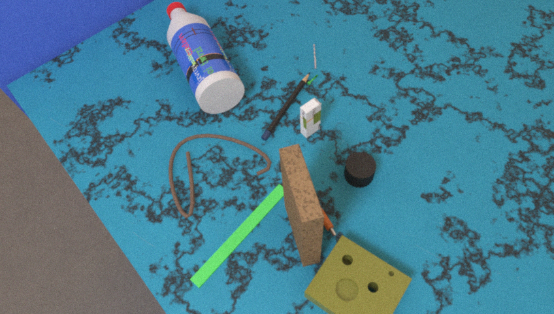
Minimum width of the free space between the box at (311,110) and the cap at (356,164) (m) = 0.069
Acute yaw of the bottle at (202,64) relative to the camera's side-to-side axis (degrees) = 64
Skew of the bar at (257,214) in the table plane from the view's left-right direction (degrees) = 49
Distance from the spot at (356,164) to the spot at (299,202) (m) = 0.173
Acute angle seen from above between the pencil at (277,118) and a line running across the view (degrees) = 60
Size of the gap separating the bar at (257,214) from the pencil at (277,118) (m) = 0.071
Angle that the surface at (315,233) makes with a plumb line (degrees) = 0
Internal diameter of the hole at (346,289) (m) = 0.025
